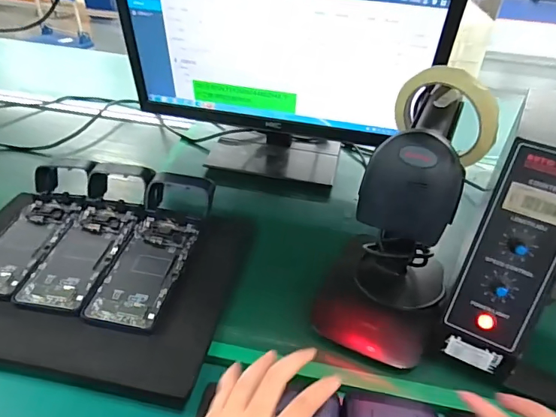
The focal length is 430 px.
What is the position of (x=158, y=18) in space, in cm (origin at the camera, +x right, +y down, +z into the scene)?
(-16.3, -26.1, 59.4)

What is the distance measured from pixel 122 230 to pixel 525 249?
1.441 ft

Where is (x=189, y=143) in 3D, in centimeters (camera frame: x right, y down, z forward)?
(-15.7, -11.6, 77.3)

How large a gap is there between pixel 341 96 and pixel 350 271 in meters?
0.257

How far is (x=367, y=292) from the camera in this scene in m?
0.478

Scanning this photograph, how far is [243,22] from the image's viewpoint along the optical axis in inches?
22.85

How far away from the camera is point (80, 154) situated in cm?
81.1

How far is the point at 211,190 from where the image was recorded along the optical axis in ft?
1.870

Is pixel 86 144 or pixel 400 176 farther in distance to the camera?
pixel 86 144

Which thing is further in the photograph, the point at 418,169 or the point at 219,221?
the point at 219,221

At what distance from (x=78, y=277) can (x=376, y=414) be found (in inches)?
13.45

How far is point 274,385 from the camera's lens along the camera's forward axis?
33.0cm

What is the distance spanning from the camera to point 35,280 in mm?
478

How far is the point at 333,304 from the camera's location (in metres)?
0.473

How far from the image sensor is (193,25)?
595 millimetres

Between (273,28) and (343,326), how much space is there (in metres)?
0.391

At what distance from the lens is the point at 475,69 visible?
1.375 meters

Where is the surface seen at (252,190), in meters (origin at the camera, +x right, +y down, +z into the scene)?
(-0.046, -0.033, 0.770)

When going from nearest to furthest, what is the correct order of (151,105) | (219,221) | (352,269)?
(352,269) < (219,221) < (151,105)

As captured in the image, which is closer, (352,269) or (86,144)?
(352,269)

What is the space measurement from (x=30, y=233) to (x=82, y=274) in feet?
0.384

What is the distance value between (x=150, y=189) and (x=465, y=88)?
38.7 cm

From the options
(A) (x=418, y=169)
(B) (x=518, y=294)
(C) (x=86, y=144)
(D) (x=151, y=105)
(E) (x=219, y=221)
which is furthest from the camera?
(C) (x=86, y=144)
